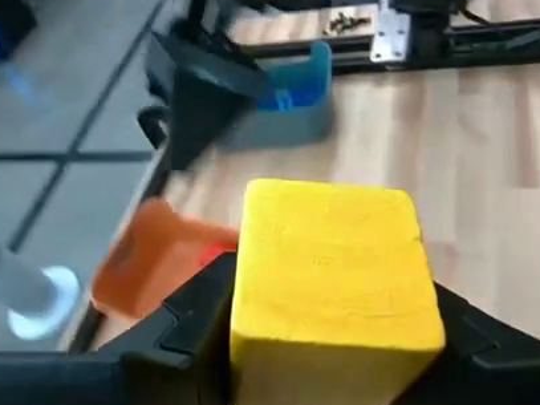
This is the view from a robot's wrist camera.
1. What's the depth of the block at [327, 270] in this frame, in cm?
Around 6.2 cm.
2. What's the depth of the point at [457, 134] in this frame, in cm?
Around 56.5 cm.
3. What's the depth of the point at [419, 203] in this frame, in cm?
Around 51.7 cm.
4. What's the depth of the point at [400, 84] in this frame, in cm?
Around 65.1 cm.
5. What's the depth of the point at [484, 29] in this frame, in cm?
Around 63.2 cm.
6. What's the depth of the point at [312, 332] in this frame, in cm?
Around 5.6 cm.
